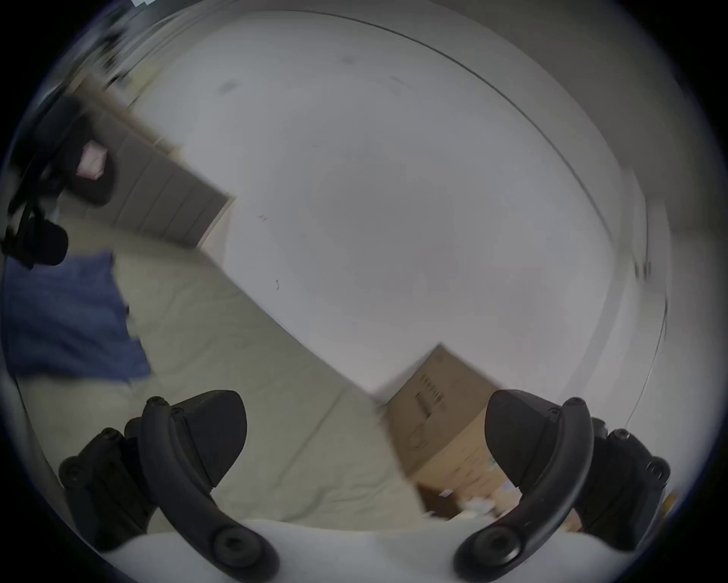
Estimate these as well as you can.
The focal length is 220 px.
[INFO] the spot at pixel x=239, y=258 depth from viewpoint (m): 1.095
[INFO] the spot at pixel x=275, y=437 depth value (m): 0.440
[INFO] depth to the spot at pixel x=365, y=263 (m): 1.134
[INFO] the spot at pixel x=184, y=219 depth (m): 0.801
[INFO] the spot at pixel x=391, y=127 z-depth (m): 1.106
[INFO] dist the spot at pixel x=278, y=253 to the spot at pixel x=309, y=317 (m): 0.385
